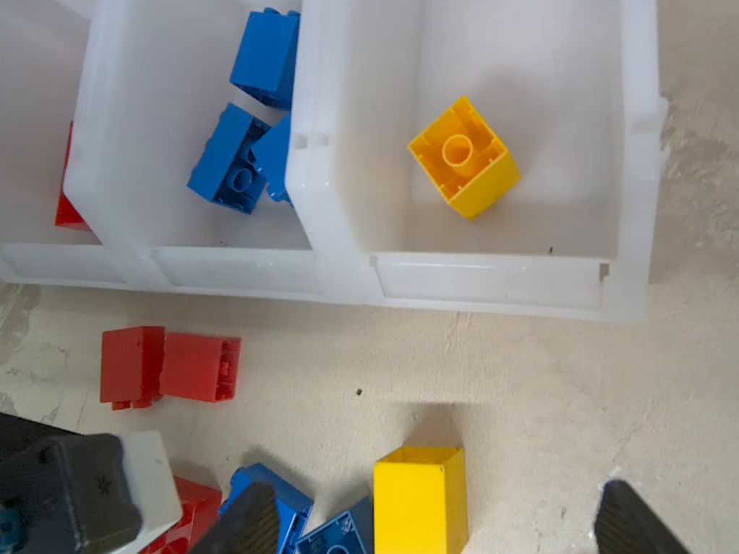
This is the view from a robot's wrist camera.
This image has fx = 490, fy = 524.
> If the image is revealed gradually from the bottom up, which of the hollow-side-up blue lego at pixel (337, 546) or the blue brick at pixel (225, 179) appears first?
the hollow-side-up blue lego
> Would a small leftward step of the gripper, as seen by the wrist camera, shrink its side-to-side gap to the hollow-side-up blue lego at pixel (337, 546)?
yes
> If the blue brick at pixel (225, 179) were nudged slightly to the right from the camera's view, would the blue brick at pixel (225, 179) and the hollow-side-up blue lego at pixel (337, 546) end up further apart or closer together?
closer together
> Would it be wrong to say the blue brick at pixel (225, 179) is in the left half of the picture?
no
